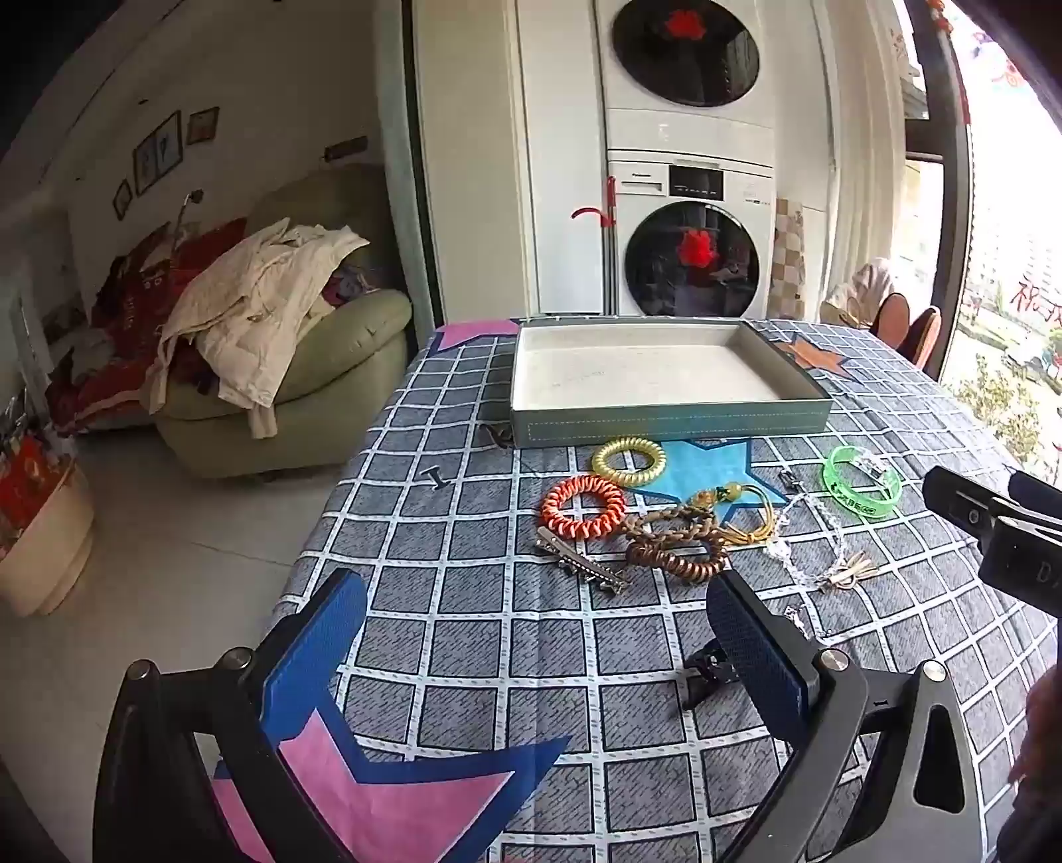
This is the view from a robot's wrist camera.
Would you say the orange coil or the tray is farther from the camera?
The tray.
To grasp the orange coil, what opening width is needed?
Around 5 centimeters.
